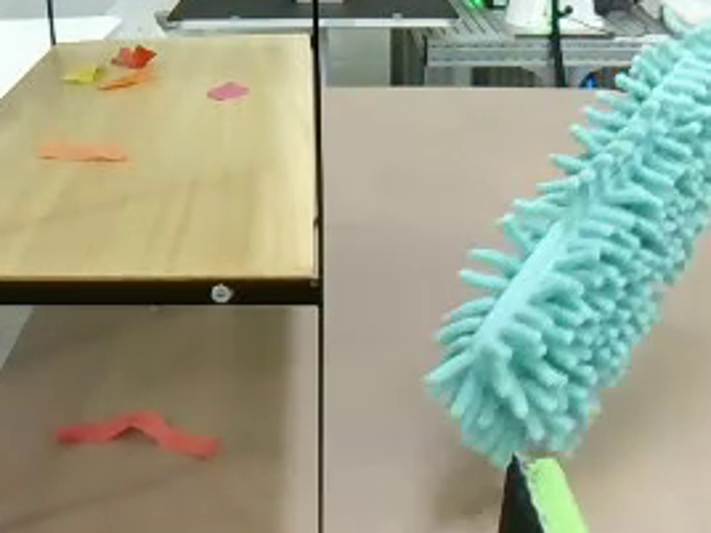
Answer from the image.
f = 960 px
> Quick one: the spot at [391, 407] nearer the lens than the spot at [359, 239]?
yes
> Please report the distance between the lens and the spot at [118, 489]. Answer in a sentence.
From where the picture was taken, the spot at [118, 489] is about 0.482 m away.
> Of the spot at [370, 70] and the spot at [107, 438], which has the smaller depth? Answer in a sentence.
Between the spot at [370, 70] and the spot at [107, 438], the one that comes first in depth is the spot at [107, 438].
> Find the depth of the spot at [431, 468]. Answer in a sentence.
The spot at [431, 468] has a depth from the camera of 0.508 m.
